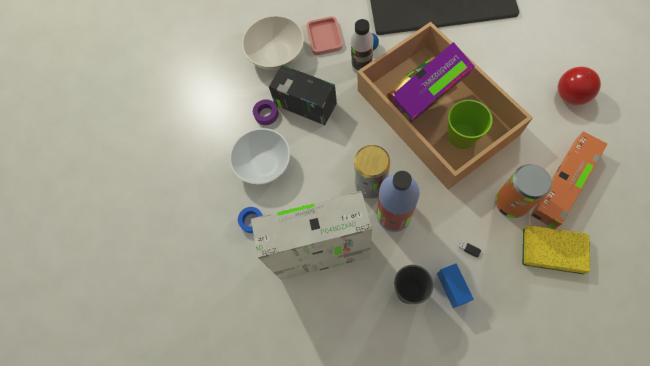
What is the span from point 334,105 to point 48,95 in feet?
2.240

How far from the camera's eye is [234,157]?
954mm

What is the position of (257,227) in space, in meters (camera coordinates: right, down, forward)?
(-0.105, 0.069, 0.705)

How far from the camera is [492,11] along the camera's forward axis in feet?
3.485

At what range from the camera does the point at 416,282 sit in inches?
33.93

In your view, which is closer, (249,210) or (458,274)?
(458,274)

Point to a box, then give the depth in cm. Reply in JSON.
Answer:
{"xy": [303, 94], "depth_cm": 94.4}

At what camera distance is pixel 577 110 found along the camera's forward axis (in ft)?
3.186

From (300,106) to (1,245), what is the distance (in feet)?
2.267

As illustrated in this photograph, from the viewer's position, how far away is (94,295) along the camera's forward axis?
0.905 meters

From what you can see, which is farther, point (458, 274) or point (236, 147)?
point (236, 147)

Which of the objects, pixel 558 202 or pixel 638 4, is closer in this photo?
pixel 558 202

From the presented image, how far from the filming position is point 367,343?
2.744 feet

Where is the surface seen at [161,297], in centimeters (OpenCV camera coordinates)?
(-32.0, 22.4, 89.4)

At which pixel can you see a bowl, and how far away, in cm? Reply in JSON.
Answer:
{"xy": [273, 42], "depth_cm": 108.6}

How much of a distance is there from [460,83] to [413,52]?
0.126 m

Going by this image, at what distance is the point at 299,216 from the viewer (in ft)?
2.317

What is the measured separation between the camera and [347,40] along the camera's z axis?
1078mm

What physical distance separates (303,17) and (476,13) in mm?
409
